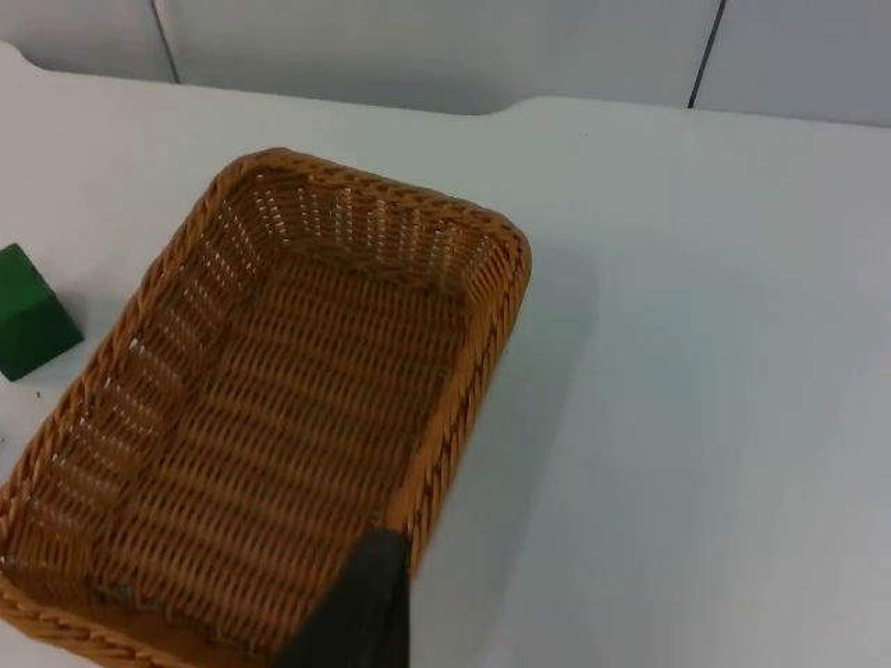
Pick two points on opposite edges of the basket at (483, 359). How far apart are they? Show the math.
True span ≈ 19.7 cm
Edges: (83, 370), (450, 486)
Apparent span = √((450 - 83)² + (486 - 370)²) = 385 px
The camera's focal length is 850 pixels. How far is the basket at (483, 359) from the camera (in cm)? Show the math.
Depth = focal length · true span / apparent span = 850 · 19.7 / 385 = 43.5 cm
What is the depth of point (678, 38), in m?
0.576
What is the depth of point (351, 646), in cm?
8.5
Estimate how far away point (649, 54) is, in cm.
59.2
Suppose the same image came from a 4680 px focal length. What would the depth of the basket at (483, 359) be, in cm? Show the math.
Depth = focal length · true span / apparent span = 4680 · 19.7 / 385 = 239.5 cm
